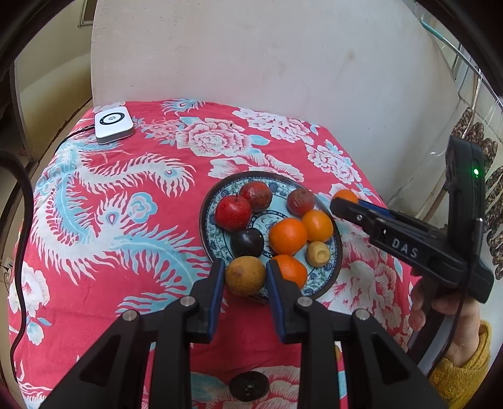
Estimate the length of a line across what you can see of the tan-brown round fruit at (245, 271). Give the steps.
Actual span ≈ 2.5 cm
Edges: (245, 255), (245, 296)
Span in pixels = 296 − 255 = 41 px
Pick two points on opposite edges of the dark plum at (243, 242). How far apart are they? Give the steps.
Actual span ≈ 2.7 cm
Edges: (229, 243), (264, 242)
Span in pixels = √((264 − 229)² + (243 − 242)²) = 35 px
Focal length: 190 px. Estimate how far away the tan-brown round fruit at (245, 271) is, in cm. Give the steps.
Depth = focal length × actual span / span in pixels = 190 × 2.5 / 41 = 11.6 cm
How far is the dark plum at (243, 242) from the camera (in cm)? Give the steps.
Depth = focal length × actual span / span in pixels = 190 × 2.7 / 35 = 14.7 cm
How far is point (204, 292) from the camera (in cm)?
8.7
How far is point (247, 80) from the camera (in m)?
0.311
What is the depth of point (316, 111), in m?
0.397
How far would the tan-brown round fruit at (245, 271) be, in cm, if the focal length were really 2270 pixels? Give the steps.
Depth = focal length × actual span / span in pixels = 2270 × 2.5 / 41 = 138.4 cm
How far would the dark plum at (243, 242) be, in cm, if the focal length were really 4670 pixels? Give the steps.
Depth = focal length × actual span / span in pixels = 4670 × 2.7 / 35 = 360.3 cm
